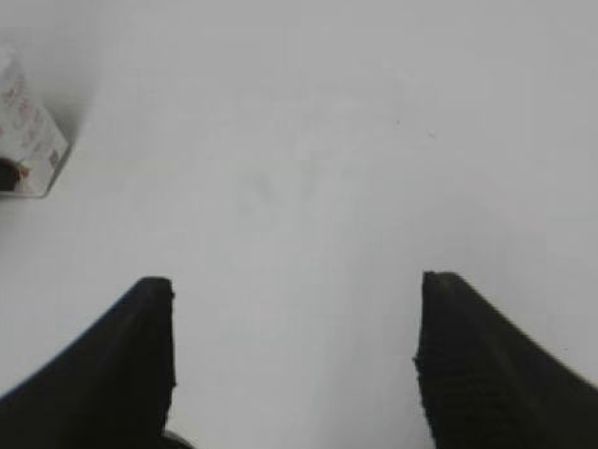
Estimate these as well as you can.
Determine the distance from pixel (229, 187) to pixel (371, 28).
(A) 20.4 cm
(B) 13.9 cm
(A)
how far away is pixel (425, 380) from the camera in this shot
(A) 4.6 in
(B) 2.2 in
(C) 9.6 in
(A)
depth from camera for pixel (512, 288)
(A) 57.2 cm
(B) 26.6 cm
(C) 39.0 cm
(C)
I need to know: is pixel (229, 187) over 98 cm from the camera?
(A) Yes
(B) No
(B)
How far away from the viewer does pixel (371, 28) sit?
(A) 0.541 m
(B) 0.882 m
(A)
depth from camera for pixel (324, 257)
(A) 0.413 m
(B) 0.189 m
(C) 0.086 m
(A)
